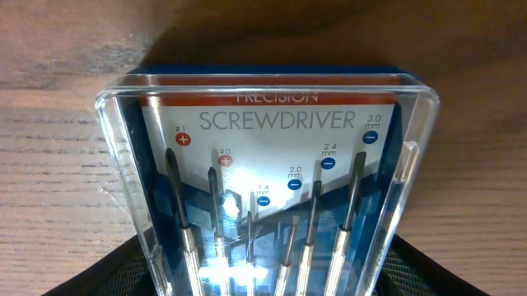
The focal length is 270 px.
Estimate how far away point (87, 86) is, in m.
0.070
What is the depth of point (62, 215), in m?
0.094
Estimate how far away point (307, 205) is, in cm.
8.1
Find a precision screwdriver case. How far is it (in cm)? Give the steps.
Pixel: (268, 153)
Endpoints: (123, 181), (412, 181)
Apparent span = 412 − 123 = 289 px
Real span ≈ 7.7 cm
Distance from the camera = focal length × real span / apparent span = 270 × 7.7 / 289 = 7.2 cm
